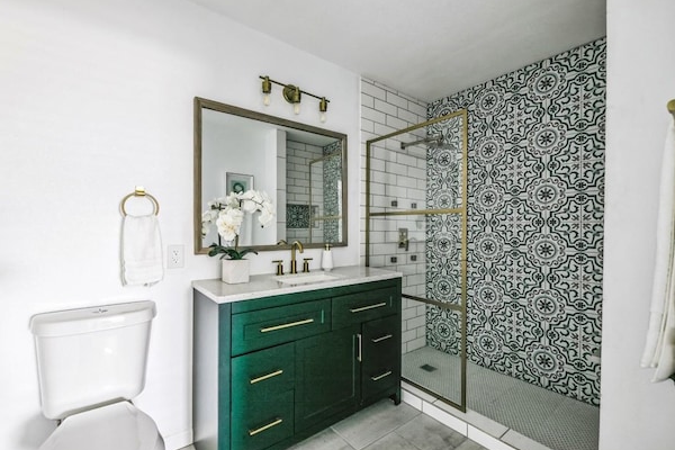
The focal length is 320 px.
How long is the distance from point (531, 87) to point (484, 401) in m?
2.37

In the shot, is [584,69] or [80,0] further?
[584,69]

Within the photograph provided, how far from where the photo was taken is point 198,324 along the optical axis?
1.75 meters

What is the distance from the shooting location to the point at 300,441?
1776 mm

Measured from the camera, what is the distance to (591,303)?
218 cm

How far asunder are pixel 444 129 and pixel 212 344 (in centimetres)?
195

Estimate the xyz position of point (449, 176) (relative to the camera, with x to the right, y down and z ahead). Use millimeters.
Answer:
(764, -334, 2181)

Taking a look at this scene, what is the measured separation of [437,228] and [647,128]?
1235 millimetres

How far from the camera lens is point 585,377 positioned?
221 centimetres

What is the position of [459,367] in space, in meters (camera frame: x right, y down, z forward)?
(0.87, 1.02, 2.26)

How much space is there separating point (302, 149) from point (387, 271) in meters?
1.10

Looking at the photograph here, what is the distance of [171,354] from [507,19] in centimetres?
279

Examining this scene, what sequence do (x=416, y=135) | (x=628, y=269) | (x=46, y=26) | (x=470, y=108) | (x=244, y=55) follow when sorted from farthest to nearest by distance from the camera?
(x=470, y=108), (x=416, y=135), (x=244, y=55), (x=46, y=26), (x=628, y=269)

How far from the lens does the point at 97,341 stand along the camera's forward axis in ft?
4.45

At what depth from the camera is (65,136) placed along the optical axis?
1476 millimetres

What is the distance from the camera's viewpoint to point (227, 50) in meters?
1.97

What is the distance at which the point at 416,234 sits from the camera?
8.00ft

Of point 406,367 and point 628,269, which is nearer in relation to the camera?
point 628,269

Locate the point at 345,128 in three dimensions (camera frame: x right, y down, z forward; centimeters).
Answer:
(7, -79, 260)

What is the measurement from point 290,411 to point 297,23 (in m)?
2.29

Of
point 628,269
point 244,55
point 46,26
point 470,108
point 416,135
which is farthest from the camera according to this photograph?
point 470,108

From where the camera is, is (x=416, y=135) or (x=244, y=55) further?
(x=416, y=135)

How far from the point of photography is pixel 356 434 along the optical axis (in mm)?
1913
